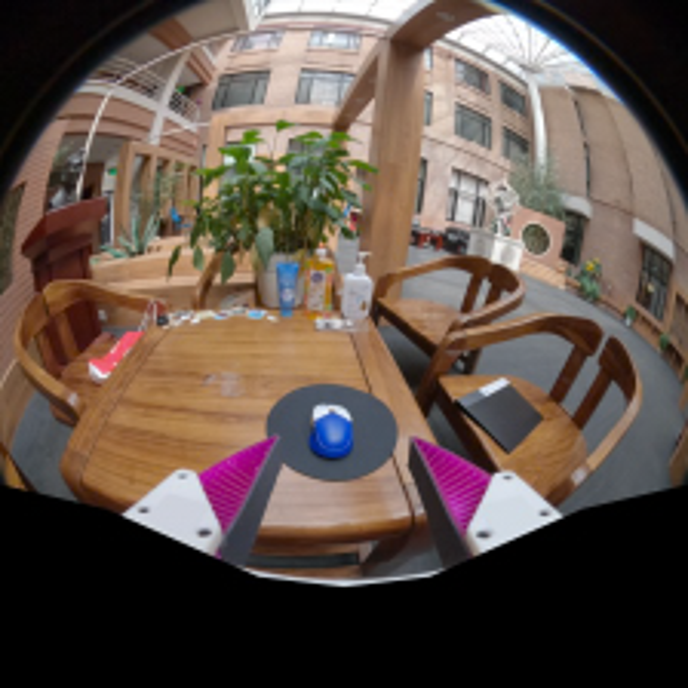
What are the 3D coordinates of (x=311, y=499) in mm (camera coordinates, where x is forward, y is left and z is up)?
(306, 43, -203)

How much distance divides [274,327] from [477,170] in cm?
829.8

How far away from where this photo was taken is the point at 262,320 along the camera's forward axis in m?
0.748

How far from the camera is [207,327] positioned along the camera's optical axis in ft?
2.234

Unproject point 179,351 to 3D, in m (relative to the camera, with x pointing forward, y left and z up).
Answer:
(0.561, 0.397, -0.021)

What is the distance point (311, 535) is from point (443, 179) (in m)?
7.970

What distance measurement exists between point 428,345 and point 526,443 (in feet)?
1.958

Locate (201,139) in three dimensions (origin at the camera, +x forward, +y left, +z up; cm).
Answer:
(527.9, 428.3, 607.6)

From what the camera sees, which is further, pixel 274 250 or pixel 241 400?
pixel 274 250

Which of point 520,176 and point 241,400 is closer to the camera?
point 241,400

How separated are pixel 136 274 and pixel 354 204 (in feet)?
6.982

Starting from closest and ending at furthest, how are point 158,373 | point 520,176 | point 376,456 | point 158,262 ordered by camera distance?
point 376,456 → point 158,373 → point 158,262 → point 520,176

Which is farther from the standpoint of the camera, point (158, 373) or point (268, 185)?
point (268, 185)

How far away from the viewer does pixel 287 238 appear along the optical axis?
3.609ft

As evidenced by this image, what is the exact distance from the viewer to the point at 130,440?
31.2 centimetres

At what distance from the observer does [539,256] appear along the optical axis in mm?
5936

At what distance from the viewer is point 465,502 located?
84 millimetres

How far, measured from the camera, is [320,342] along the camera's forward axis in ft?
2.202

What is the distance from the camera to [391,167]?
1491 mm

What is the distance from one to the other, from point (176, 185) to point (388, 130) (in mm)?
6353

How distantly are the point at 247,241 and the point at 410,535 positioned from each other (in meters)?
1.118

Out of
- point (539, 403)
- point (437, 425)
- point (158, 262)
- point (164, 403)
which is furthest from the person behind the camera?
point (158, 262)

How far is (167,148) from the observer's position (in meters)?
4.083
